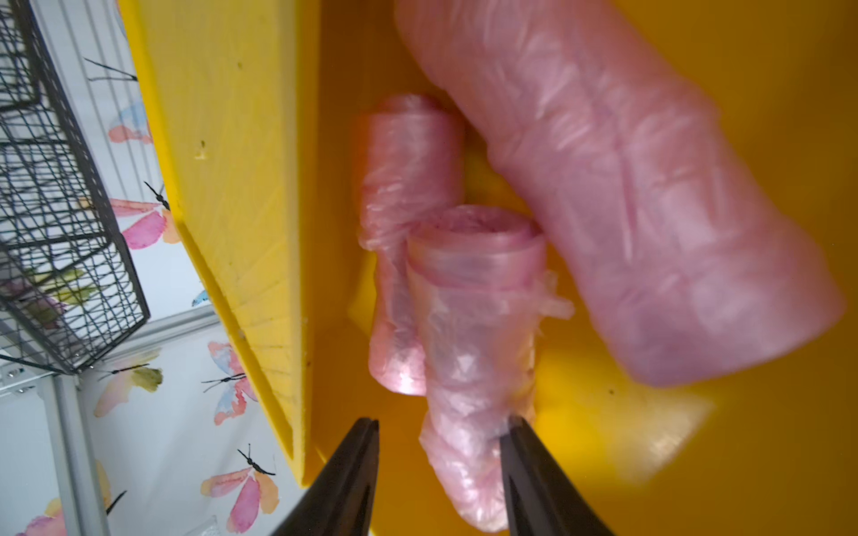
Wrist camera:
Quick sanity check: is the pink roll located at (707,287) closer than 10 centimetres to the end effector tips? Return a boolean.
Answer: True
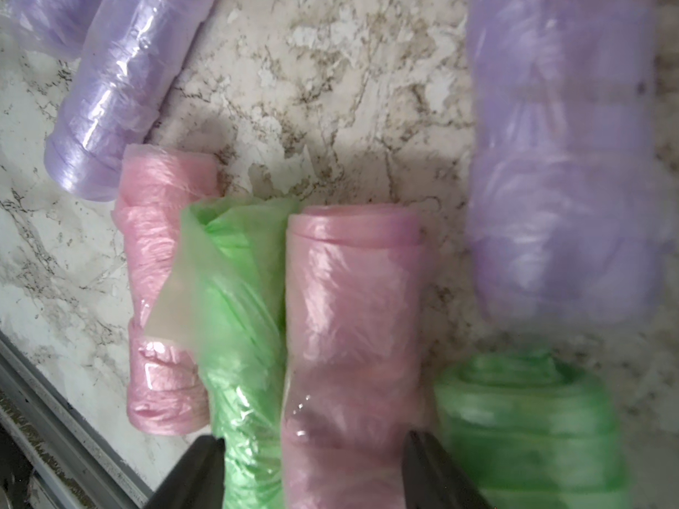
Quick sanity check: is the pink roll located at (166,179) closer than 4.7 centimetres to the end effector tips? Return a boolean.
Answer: False
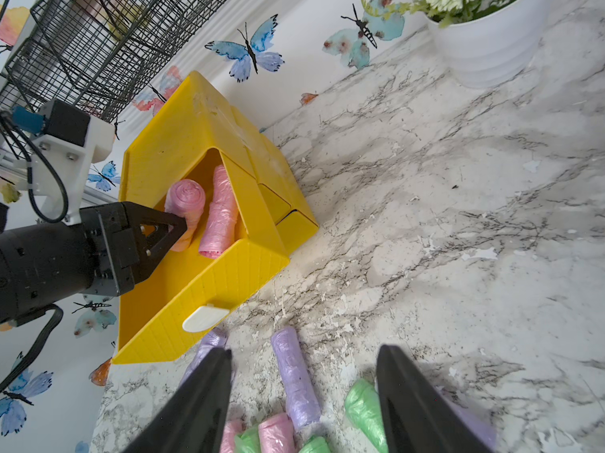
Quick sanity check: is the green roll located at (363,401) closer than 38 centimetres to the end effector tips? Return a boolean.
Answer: True
